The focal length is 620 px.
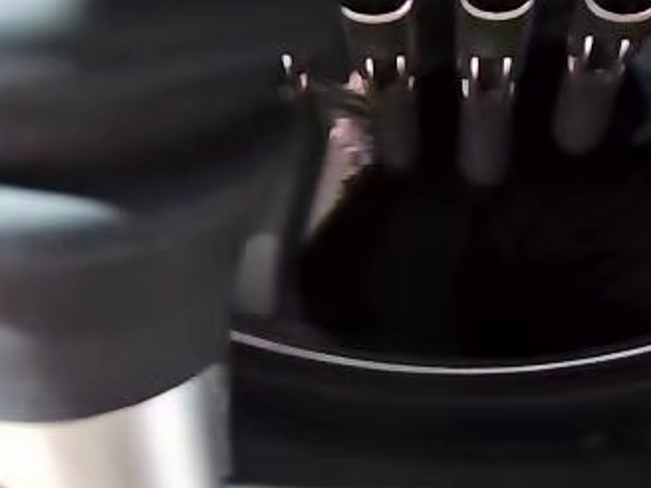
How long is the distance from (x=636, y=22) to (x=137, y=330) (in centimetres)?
11.2

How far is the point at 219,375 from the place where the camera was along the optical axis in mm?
75

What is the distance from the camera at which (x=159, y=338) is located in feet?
0.218

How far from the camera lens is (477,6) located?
0.413 ft

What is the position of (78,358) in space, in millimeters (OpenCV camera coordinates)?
(-24, 11, 64)

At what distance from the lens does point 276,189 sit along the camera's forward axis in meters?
0.071

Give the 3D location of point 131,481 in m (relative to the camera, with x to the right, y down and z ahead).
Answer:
(-0.022, 0.027, 0.072)

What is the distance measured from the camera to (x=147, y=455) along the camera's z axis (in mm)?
72

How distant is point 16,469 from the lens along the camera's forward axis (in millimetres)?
71

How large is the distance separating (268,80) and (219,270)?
2.0cm

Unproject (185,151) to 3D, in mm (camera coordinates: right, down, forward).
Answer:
(-12, -8, 59)

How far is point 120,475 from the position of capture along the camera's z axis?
0.071m

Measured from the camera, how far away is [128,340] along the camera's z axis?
0.064 metres

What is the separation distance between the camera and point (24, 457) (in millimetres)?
70

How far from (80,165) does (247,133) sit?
1.5cm

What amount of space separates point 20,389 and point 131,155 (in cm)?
2.7
